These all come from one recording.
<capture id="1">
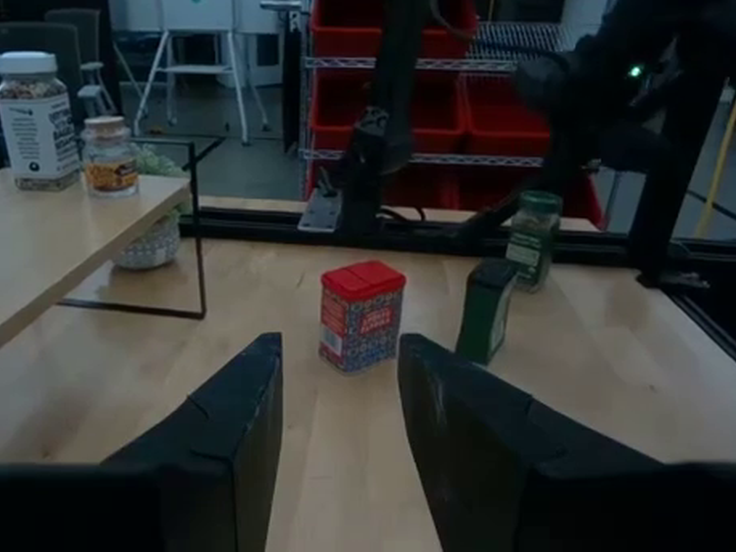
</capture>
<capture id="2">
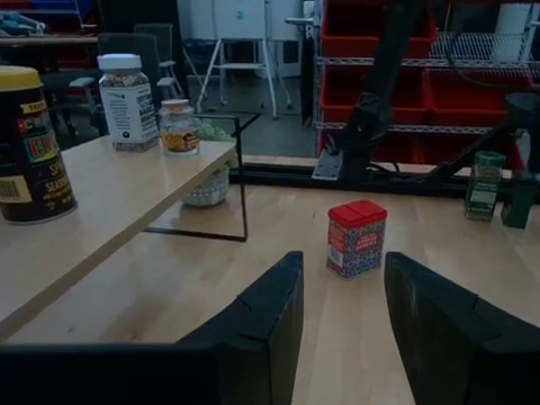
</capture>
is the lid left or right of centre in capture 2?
Left
